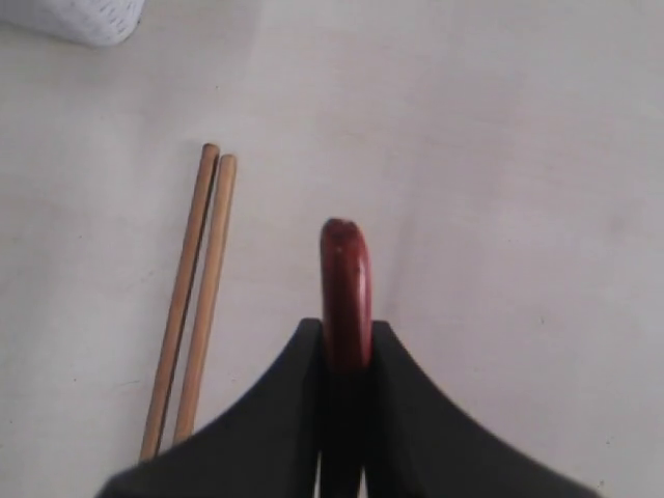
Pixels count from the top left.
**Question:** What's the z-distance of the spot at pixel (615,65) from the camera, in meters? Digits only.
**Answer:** 0.254

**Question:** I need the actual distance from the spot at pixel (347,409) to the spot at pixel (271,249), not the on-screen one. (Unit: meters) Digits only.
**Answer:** 0.148

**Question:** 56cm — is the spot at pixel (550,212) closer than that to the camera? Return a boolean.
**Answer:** true

